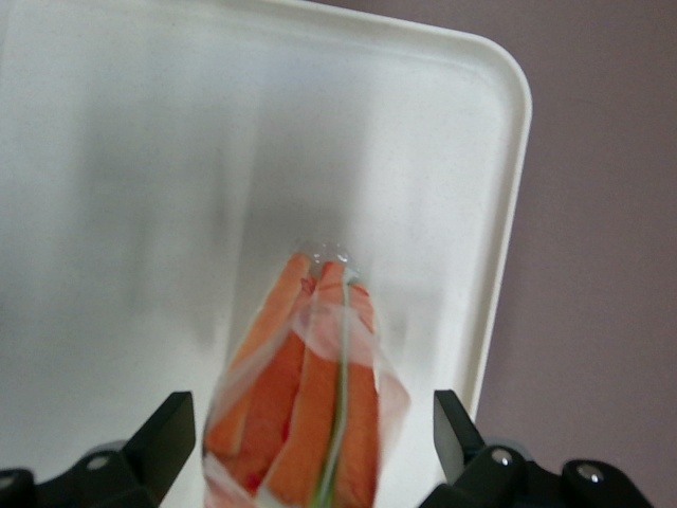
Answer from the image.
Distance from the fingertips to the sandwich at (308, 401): 3.7 cm.
